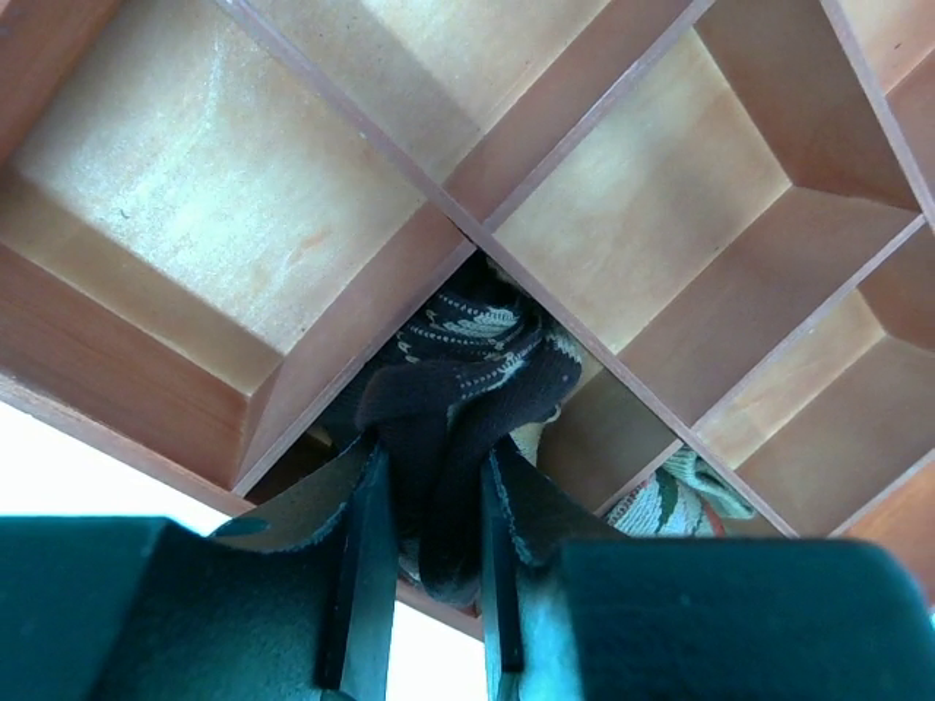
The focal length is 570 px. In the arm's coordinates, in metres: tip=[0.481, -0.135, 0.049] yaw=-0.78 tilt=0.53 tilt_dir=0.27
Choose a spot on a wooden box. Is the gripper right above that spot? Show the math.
Wooden box: at (132, 387)
Where the gripper would land: (442, 422)
Offset right in the image: about -0.073 m
Offset up in the image: about 0.013 m
Image right, in the arm's axes = (cos(yaw), sin(yaw)) = (cos(-0.78), sin(-0.78)) = (0.711, -0.703)
Image up, in the arm's axes = (-sin(yaw), cos(yaw)) = (0.703, 0.711)
Move = offset right * image right + offset up * image up = -0.073 * (0.711, -0.703) + 0.013 * (0.703, 0.711) = (-0.043, 0.061) m
Target = tip + move = (0.481, -0.135) + (-0.043, 0.061) = (0.438, -0.074) m
Distance to move = sqrt((-0.043)^2 + 0.061^2) = 0.075 m
Lined up (within 0.02 m)? 0.075 >= 0.02, so no
